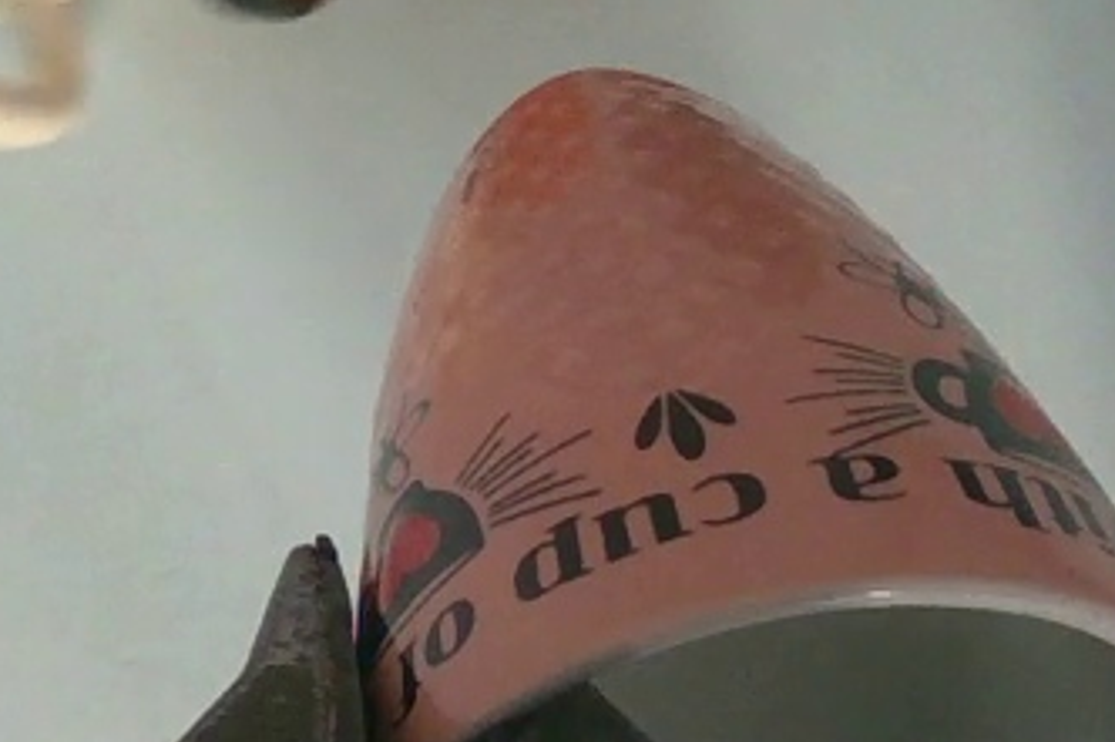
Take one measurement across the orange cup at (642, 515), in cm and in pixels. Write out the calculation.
Physical size ≈ 5.9 cm
Opposite edges: (362, 558), (1073, 449)
Size in the image = √((1073 - 362)² + (558 - 449)²) = 719 px
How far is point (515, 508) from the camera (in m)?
0.111
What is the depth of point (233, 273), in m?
0.378
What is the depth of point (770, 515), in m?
0.102
